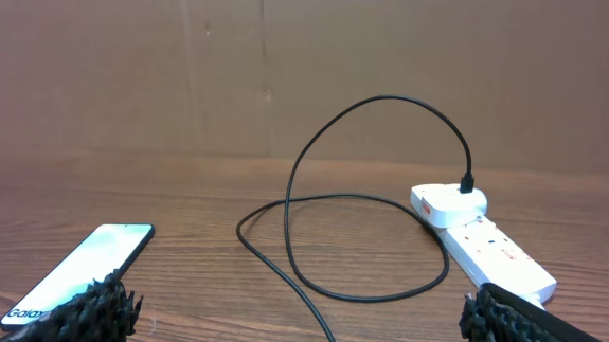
Is the target, the phone, left or right of where the fingers are? -> Left.
distance from camera to the phone? -> Roughly 40.3 cm.
